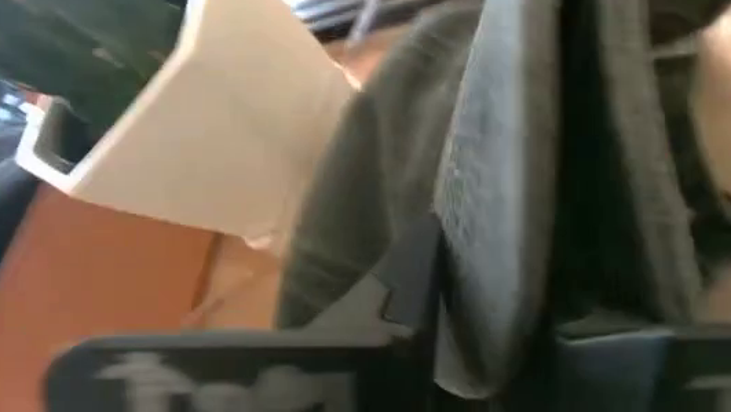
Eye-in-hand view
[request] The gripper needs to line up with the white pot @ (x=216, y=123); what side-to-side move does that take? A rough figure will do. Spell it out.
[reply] Ten centimetres left.
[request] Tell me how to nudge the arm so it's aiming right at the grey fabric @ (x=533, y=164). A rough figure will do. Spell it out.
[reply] One centimetre right, then three centimetres up.
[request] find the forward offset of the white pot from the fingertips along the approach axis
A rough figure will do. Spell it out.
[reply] Eight centimetres.
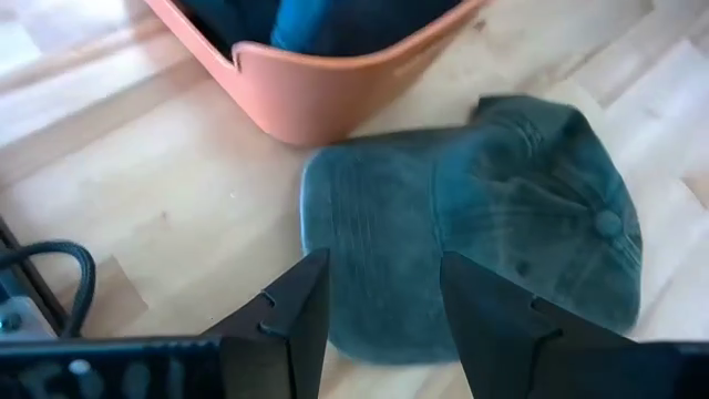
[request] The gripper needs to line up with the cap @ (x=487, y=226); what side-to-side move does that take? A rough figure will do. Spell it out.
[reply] Seven centimetres right.
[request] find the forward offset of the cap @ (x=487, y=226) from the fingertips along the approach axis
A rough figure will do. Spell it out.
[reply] Ten centimetres.
